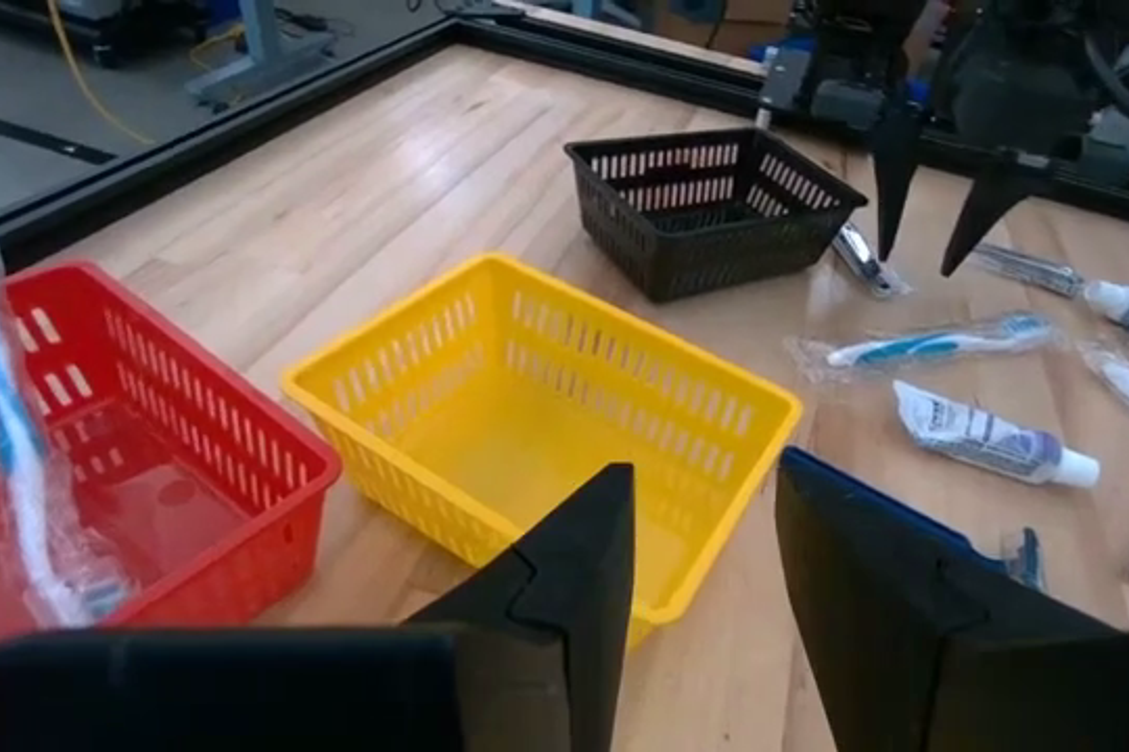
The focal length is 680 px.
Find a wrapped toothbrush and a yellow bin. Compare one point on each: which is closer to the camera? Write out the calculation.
Wrapped toothbrush: pixel (26, 481), depth ≈ 19.8 cm
Yellow bin: pixel (540, 420), depth ≈ 30.2 cm
Depths: 19.8 < 30.2
Closer to the camera: wrapped toothbrush
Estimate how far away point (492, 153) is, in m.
0.491
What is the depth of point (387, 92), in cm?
54.3
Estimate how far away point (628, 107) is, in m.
0.602
